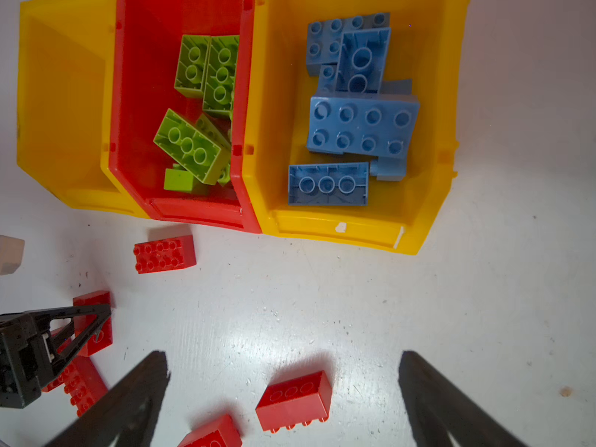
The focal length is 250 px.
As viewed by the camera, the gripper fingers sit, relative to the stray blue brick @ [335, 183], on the left.
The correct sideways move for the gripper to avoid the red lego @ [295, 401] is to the left.
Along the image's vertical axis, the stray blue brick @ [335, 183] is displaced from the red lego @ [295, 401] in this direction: up.
